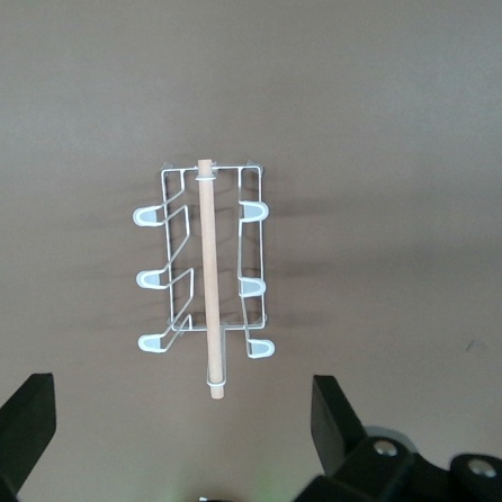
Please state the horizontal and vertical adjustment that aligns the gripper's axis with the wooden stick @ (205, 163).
5mm to the right; 109mm up
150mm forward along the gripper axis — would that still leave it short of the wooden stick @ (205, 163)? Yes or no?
Yes
